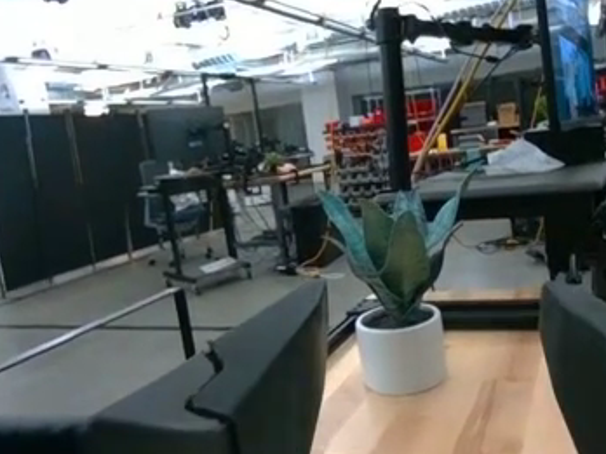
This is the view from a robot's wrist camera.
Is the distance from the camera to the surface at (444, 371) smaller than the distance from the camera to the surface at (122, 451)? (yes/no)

no

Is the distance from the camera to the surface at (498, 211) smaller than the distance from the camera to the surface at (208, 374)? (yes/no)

no

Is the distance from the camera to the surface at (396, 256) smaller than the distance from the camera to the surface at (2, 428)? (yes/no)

no

